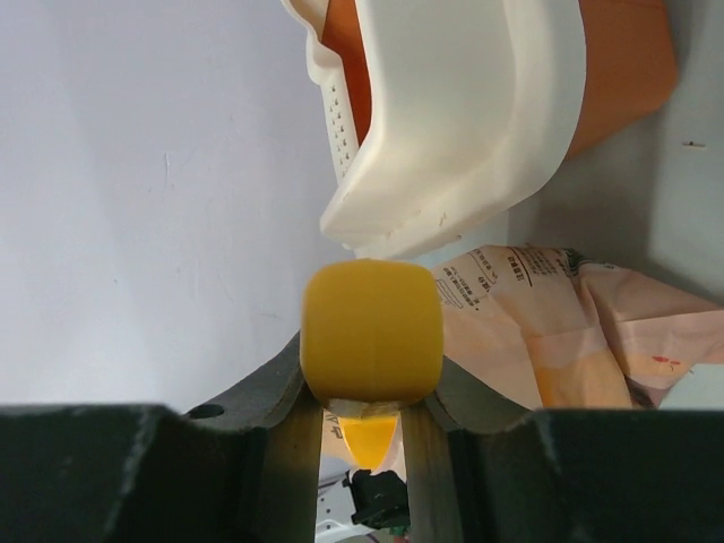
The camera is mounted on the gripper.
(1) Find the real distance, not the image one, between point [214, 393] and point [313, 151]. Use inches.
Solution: 18.7 in
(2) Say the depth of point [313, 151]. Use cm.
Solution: 73.6 cm
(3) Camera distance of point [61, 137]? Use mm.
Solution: 630 mm
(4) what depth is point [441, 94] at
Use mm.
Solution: 175 mm
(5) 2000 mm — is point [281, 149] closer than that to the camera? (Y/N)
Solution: Y
